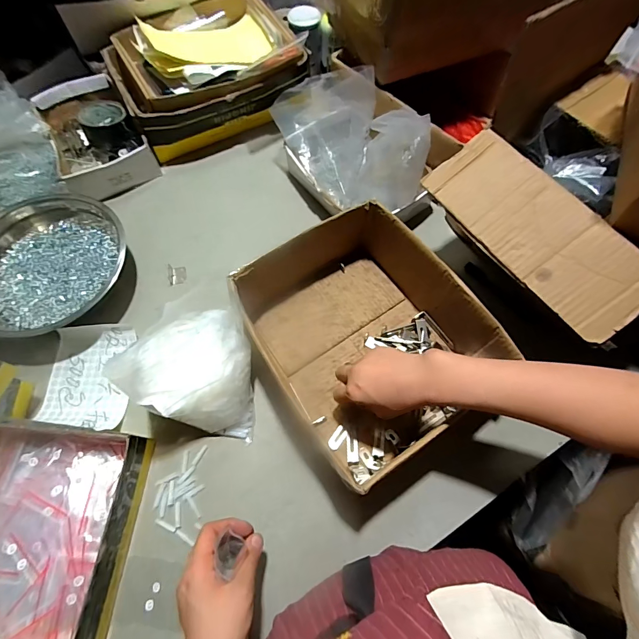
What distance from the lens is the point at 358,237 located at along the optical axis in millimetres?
586

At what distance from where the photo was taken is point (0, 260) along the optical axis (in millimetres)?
585

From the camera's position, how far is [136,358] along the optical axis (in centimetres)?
47.8

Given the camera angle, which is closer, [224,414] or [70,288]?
[224,414]

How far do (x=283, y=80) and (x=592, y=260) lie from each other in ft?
2.015

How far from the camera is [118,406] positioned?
20.94 inches

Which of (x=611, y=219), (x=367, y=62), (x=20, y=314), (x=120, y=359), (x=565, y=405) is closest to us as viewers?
(x=565, y=405)

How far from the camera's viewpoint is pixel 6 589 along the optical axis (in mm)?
399

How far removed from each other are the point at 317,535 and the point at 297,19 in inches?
35.12

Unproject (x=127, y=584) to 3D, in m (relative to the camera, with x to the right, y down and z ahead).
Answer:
(-0.233, 0.322, 0.436)

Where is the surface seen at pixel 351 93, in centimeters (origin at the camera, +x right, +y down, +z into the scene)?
(4.9, -34.8, 55.3)

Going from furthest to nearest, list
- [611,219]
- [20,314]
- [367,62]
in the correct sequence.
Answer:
[367,62] → [20,314] → [611,219]

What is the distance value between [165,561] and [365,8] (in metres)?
0.822

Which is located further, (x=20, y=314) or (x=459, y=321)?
(x=20, y=314)

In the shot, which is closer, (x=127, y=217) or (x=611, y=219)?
(x=611, y=219)

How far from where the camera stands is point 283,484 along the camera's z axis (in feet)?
1.591

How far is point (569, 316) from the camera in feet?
1.329

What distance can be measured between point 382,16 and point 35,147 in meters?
0.626

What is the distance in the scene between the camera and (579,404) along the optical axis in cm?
30.8

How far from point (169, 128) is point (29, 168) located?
0.253m

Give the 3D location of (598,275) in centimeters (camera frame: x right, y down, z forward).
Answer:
(31.6, -5.0, 40.6)

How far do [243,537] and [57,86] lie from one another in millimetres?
871

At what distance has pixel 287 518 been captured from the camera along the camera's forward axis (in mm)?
467
